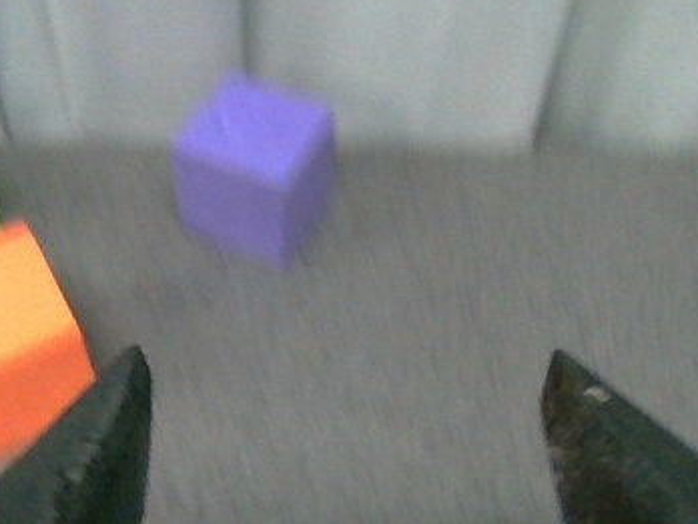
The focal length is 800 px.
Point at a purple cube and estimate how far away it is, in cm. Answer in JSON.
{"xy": [255, 149], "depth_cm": 38.1}
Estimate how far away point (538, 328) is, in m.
0.392
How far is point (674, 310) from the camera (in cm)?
40.2
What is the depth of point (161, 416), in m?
0.354
